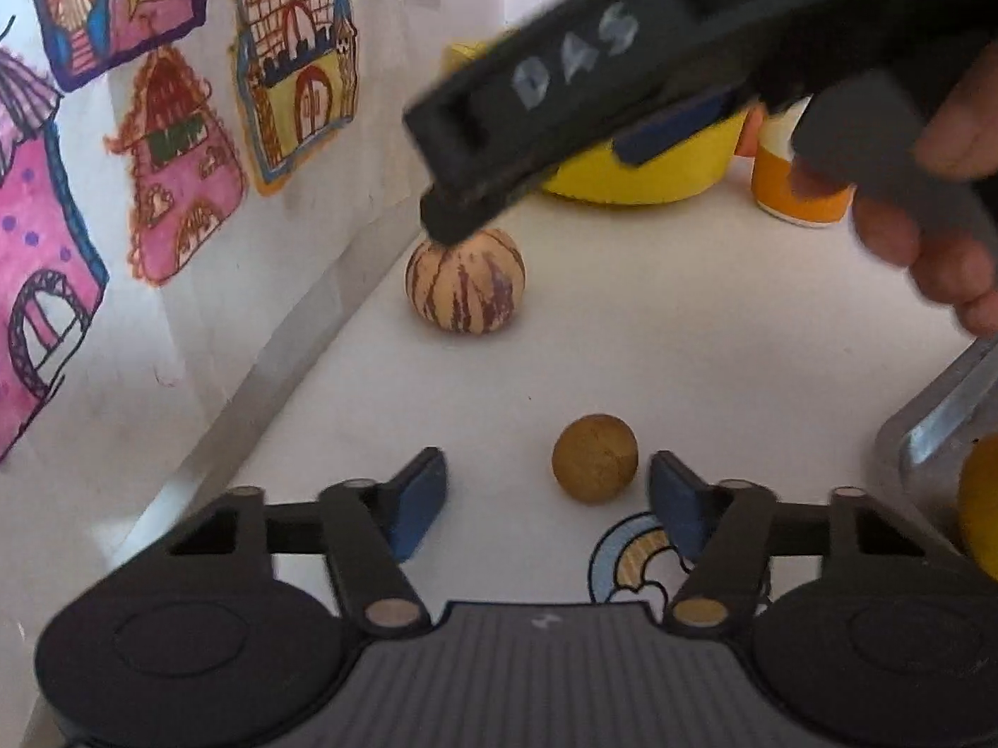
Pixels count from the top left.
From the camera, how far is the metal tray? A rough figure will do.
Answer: The distance between the lens and the metal tray is 19 cm.
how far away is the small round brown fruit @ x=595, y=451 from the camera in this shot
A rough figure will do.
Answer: The small round brown fruit @ x=595, y=451 has a depth from the camera of 15 cm.
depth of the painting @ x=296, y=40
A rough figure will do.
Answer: Relative to the camera, the painting @ x=296, y=40 sits at a depth of 14 cm.
